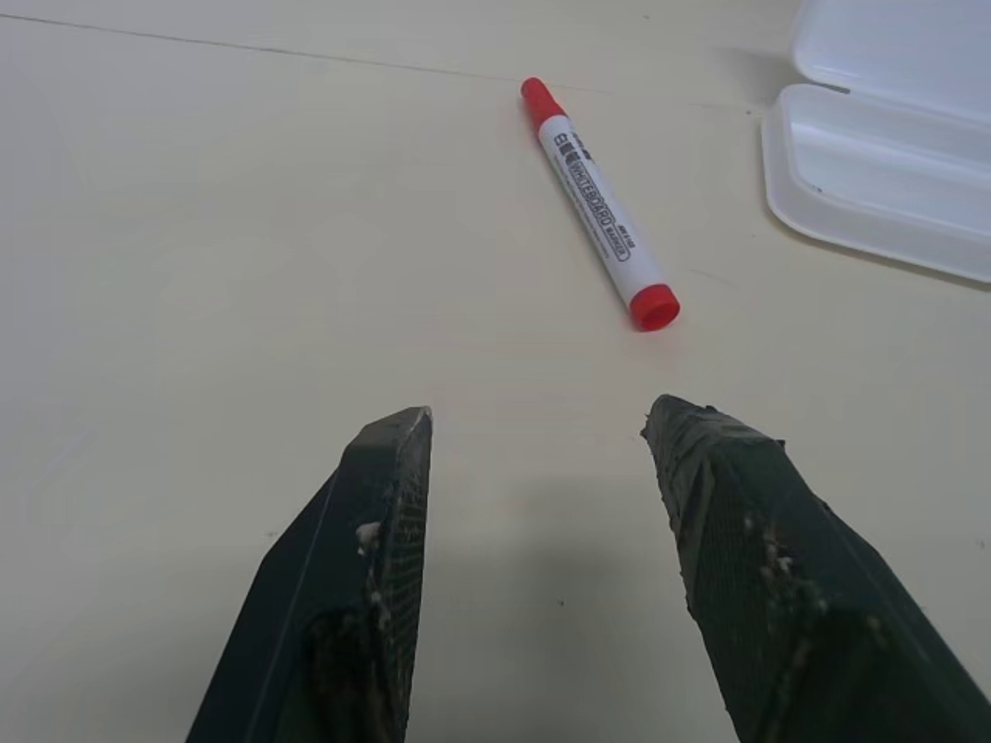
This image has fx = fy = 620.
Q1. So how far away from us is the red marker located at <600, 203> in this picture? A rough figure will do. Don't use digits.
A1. one hundred ninety-six millimetres

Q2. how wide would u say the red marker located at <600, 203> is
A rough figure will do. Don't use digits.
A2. thirteen millimetres

